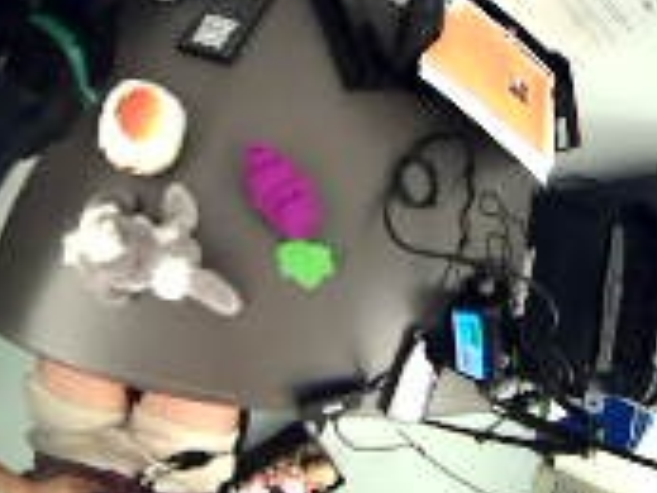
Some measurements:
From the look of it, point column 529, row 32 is 401 millimetres from the camera.
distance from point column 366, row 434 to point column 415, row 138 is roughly 1289 millimetres
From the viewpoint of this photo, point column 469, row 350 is 377 millimetres away.
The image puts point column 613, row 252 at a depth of 518 millimetres.
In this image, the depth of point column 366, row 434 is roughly 1173 millimetres.
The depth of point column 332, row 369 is 374 millimetres.
